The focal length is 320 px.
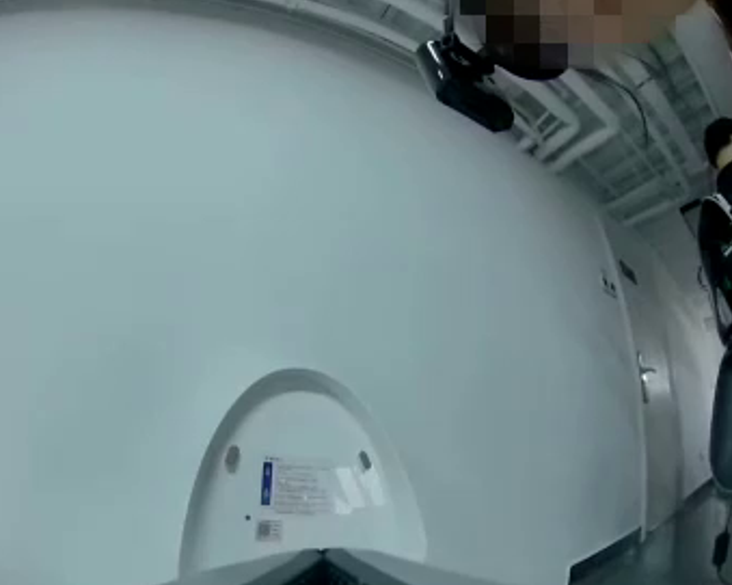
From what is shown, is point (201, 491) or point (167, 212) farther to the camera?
point (167, 212)

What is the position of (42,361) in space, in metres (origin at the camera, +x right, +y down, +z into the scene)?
(-0.598, 0.090, 0.421)

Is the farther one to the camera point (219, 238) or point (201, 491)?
point (219, 238)

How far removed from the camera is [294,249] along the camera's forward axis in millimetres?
793

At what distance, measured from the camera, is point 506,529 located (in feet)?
2.459

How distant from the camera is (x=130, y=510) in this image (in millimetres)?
384

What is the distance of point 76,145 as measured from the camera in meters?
0.647

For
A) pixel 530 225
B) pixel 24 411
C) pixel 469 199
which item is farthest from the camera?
pixel 530 225

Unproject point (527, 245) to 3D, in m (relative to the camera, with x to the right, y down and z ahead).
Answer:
(0.687, -0.222, 1.393)

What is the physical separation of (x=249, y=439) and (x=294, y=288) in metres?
0.361

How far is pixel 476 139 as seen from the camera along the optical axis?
1584 mm

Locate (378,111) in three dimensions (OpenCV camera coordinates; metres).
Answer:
(0.064, -0.711, 1.274)

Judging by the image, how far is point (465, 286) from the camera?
41.26 inches

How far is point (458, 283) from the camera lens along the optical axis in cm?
103.5

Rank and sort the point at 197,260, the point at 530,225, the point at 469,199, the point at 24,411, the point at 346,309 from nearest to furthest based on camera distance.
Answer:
the point at 24,411 → the point at 197,260 → the point at 346,309 → the point at 469,199 → the point at 530,225

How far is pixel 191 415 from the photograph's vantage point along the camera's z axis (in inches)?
20.26

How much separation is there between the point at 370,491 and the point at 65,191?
0.957 metres

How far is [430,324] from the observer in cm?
90.0

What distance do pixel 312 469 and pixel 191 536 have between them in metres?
0.246

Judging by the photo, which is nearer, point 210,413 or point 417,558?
point 417,558

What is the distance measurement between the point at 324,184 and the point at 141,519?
0.931m

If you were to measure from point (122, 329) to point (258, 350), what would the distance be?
10.99 inches

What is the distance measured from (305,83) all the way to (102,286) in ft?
3.326
